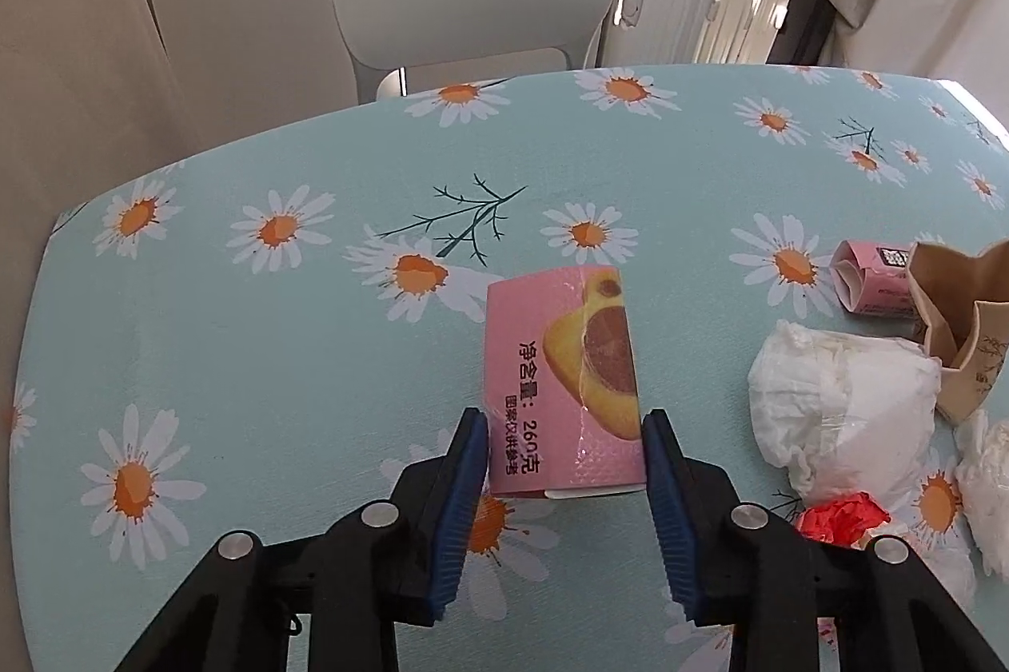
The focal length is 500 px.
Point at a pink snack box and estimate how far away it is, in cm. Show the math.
Pixel: (560, 391)
Endpoints: (484, 390), (634, 376)
Apparent size = √((634 - 484)² + (390 - 376)²) = 151 px
Physical size ≈ 4.1 cm
Distance = focal length × physical size / apparent size = 500 × 4.1 / 151 = 13.6 cm
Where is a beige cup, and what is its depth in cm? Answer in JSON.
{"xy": [969, 301], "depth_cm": 14.9}
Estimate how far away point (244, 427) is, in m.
0.15
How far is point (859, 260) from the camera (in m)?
0.20
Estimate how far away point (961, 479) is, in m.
0.16
